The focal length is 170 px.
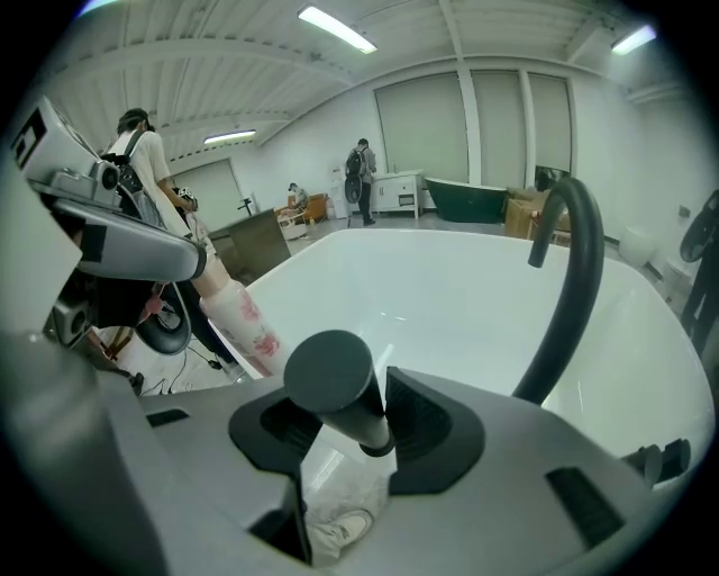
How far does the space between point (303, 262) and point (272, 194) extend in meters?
5.763

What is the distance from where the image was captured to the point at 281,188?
15.104 feet

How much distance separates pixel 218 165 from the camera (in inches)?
137.63

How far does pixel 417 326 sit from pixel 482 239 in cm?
49.9

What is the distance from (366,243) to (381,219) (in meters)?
2.524

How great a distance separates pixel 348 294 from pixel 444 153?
3196 mm

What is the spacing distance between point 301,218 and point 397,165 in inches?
97.29

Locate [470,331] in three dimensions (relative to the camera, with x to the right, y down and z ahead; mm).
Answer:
(513, 216, 693)

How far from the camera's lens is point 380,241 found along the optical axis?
79.1 centimetres

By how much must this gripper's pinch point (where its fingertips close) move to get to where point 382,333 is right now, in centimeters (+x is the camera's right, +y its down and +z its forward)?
(12.2, 19.3, 72.7)

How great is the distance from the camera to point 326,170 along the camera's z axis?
11.943 feet

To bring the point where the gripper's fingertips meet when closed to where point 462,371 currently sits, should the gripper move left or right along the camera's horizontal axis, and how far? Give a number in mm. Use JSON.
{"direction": "right", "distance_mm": 438}

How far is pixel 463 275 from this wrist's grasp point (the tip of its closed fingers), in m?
0.700

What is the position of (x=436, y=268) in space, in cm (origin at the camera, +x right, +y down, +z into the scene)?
(33.1, -7.1, 69.4)

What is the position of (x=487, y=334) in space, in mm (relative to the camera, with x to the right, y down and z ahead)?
(584, 229, 656)

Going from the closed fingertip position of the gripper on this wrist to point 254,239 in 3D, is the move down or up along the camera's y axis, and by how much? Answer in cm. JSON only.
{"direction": "up", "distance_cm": 46.0}

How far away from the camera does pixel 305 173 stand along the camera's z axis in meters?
3.941

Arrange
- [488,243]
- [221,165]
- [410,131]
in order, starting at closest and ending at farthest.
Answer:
[488,243] → [410,131] → [221,165]

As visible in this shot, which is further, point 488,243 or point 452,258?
point 452,258

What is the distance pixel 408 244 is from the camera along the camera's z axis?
72.7cm

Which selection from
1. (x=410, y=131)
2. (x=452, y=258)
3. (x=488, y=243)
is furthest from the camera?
(x=410, y=131)

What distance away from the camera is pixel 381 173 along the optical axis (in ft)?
10.234

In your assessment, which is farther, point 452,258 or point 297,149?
point 297,149

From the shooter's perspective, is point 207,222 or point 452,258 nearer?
point 452,258

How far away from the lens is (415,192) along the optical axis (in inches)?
101.69

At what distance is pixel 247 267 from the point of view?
137.1 centimetres

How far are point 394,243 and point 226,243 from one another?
4.880 feet
